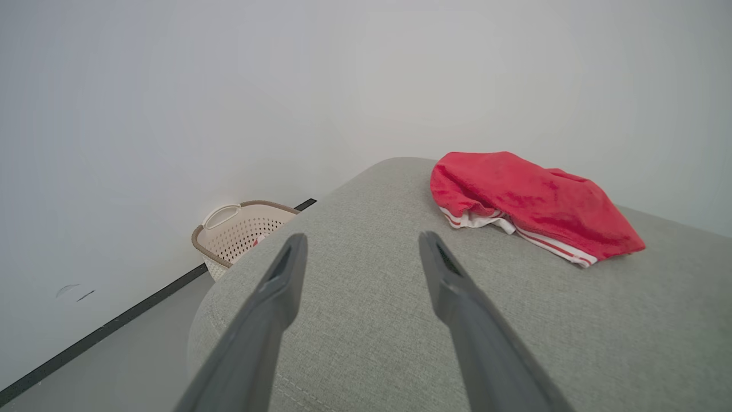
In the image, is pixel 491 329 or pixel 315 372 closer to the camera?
pixel 491 329

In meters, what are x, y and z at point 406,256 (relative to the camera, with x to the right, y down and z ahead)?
(0.049, 0.065, 0.315)

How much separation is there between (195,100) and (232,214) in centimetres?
32.5

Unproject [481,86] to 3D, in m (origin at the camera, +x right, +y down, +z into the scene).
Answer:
(0.270, -0.255, 0.631)

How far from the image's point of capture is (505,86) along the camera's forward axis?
23.82 inches

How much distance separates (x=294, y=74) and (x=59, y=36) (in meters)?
0.521

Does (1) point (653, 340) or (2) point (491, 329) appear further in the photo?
(1) point (653, 340)

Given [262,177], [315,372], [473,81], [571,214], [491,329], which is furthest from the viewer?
[262,177]

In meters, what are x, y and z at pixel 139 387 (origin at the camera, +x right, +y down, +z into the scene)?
(-0.492, 0.416, 0.595)

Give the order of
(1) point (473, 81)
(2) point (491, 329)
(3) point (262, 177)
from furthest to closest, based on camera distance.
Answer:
(3) point (262, 177) > (1) point (473, 81) > (2) point (491, 329)

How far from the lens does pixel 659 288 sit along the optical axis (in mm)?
272

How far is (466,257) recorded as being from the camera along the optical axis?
31.2 centimetres

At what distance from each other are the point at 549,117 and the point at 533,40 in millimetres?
158

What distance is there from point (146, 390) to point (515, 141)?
0.991 m

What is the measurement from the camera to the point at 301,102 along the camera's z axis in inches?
35.91

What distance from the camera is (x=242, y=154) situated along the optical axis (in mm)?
814

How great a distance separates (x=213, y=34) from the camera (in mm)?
639

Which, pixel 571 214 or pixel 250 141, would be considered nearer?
pixel 571 214

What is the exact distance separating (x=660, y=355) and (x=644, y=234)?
0.213 meters

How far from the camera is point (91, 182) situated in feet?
1.837

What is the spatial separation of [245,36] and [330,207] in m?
0.563

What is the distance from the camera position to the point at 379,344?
0.237 metres

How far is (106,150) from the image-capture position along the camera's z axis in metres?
0.562
